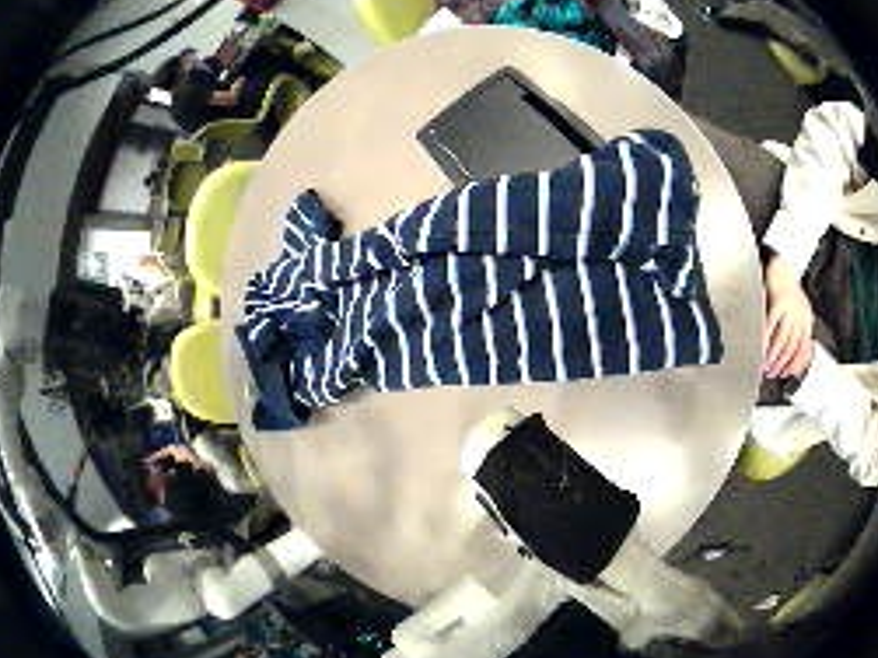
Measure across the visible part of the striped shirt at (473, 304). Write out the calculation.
Real span ≈ 15.8 cm
Endpoints: (455, 190), (487, 384)
Span in pixels = √((487 − 455)² + (384 − 190)²) = 197 px
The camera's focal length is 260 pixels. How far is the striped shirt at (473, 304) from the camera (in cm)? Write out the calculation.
Depth = focal length × real span ÷ span in pixels = 260 × 15.8 ÷ 197 = 20.9 cm
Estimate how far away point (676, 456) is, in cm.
16.2
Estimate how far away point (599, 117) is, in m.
0.178
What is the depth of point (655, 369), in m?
0.158
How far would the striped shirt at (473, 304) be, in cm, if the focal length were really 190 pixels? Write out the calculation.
Depth = focal length × real span ÷ span in pixels = 190 × 15.8 ÷ 197 = 15.2 cm
